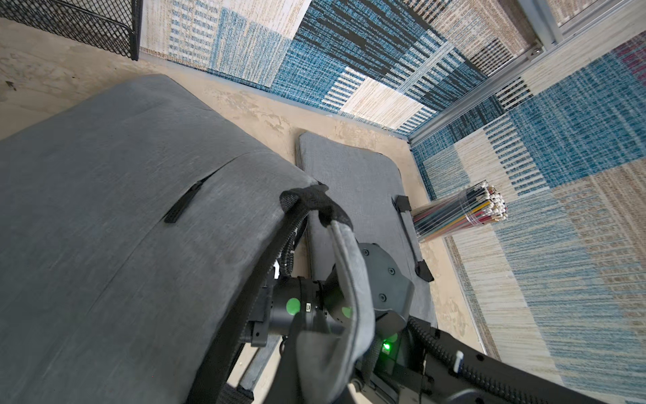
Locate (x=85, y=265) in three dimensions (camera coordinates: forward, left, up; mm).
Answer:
(149, 151, -43)

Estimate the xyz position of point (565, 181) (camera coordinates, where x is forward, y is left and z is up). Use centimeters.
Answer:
(52.5, -58.7, 3.4)

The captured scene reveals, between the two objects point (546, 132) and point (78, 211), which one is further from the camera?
point (546, 132)

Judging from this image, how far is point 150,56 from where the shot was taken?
37.2cm

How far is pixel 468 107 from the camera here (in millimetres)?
689

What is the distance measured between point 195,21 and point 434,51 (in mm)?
489

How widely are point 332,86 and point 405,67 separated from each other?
17.8 cm

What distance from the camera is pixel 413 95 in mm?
623

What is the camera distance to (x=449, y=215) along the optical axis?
50.8 cm

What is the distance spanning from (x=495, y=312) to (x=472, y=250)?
0.158 m

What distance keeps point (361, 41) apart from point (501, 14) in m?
0.291

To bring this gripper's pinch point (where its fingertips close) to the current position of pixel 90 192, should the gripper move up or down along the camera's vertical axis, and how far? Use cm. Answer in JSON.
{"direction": "up", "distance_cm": 5.4}

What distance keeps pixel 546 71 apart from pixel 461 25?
28.6 centimetres

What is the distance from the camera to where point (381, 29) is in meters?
0.443

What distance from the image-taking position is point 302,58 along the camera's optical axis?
465 mm

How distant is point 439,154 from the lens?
0.768 m

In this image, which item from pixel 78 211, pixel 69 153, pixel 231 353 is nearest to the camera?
pixel 231 353

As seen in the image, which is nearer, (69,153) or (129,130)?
(69,153)

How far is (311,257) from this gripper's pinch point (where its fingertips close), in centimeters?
27.8

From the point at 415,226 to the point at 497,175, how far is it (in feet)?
0.975

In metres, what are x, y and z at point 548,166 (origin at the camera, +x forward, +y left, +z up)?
(0.548, -0.572, 0.070)

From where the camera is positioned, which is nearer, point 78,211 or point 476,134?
point 78,211

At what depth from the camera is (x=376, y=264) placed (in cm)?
20.5

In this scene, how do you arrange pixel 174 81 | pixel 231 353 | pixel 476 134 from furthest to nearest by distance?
pixel 476 134 → pixel 174 81 → pixel 231 353

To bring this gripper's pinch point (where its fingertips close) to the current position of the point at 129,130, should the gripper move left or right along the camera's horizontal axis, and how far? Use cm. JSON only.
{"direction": "left", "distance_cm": 20.5}

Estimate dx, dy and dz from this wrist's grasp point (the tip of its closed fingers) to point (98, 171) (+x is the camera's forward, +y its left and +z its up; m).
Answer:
(0.103, 0.190, 0.071)

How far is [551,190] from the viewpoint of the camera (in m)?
0.544
